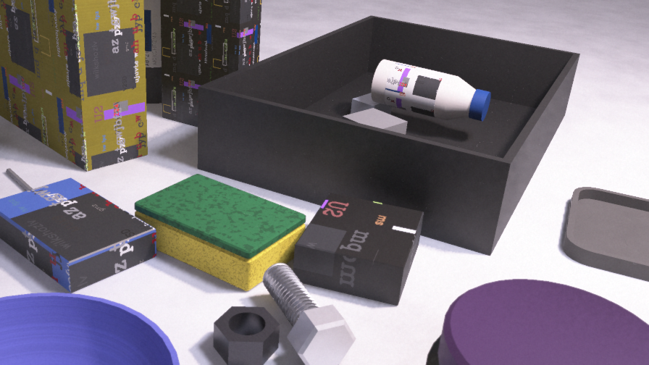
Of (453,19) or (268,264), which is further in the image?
(453,19)

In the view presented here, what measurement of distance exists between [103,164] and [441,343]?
1.425 ft

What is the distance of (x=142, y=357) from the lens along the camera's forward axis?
0.347m

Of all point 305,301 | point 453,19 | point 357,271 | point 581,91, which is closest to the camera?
point 305,301

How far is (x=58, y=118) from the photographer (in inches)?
23.35

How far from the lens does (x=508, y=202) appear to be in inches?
20.82

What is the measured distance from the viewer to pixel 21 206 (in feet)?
1.564

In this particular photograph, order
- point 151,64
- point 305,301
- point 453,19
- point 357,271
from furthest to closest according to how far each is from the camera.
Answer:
point 453,19, point 151,64, point 357,271, point 305,301

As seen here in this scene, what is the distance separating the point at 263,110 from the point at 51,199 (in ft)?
0.565

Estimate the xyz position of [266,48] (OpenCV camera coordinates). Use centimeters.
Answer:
(-8.2, -19.1, 99.1)

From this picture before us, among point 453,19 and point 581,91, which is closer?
point 581,91

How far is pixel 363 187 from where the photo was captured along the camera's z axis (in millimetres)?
542

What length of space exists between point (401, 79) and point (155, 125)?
25.0 cm

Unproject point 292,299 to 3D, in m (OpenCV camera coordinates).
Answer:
(-0.018, 0.068, 0.404)

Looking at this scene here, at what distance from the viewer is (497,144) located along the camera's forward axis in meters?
0.715

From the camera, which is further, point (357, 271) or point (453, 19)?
point (453, 19)

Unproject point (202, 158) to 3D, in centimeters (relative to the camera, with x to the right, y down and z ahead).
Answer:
(-10.5, -2.1, 60.1)

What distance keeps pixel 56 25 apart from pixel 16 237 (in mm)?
185

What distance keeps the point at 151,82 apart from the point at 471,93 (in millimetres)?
331

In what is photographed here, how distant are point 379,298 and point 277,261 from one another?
72mm

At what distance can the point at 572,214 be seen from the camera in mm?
561

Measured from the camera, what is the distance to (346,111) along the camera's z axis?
2.522 feet

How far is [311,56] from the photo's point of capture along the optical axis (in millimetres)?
745
